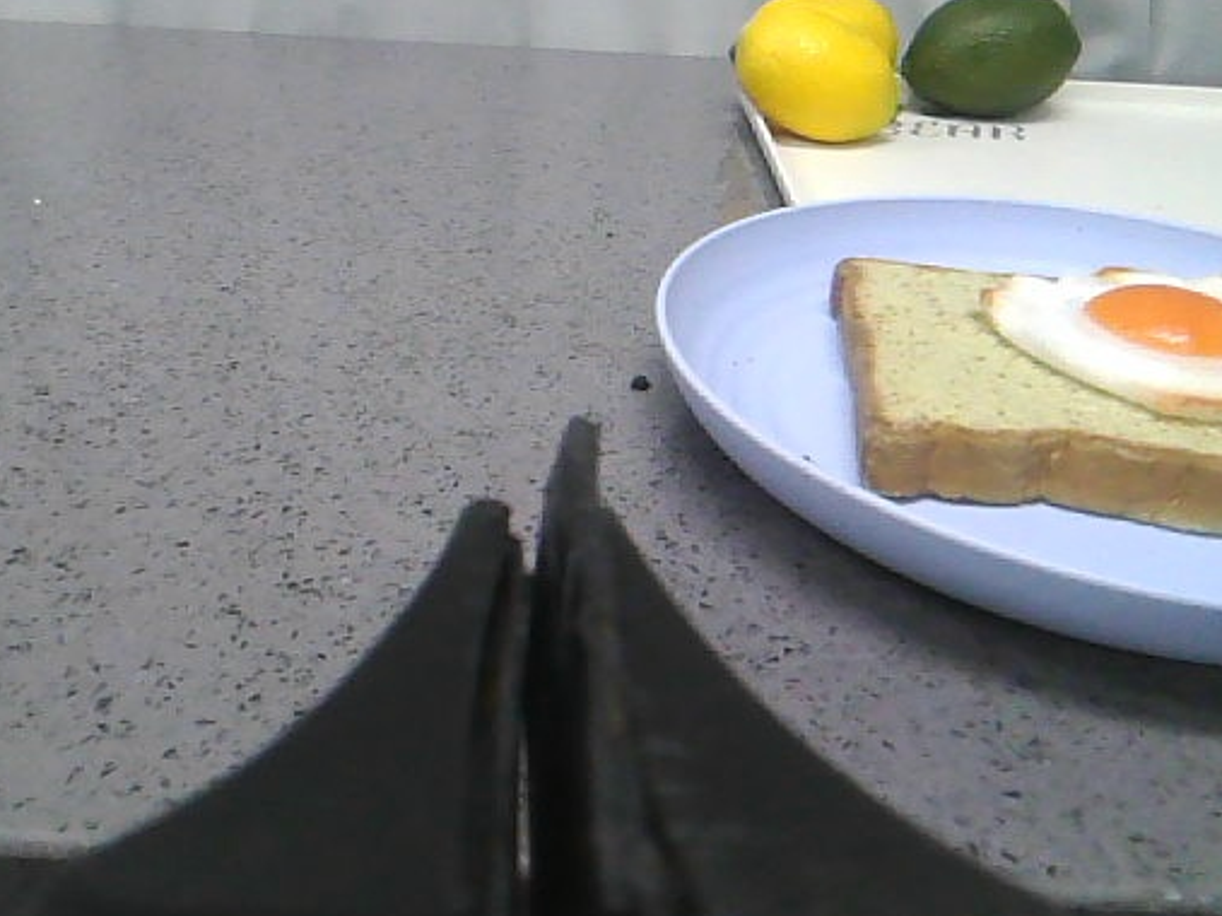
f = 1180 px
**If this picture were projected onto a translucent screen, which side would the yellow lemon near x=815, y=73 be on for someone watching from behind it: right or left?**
left

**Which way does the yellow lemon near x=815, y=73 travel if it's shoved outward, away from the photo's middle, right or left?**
right

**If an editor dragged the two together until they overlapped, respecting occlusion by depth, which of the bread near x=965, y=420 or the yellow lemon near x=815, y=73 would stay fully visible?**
the bread

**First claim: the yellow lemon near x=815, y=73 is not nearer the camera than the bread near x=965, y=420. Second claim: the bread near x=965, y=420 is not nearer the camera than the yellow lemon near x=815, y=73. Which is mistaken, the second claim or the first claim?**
the second claim

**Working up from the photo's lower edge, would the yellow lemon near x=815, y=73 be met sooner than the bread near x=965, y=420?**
no

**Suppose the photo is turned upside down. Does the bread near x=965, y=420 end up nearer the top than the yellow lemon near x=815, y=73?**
yes

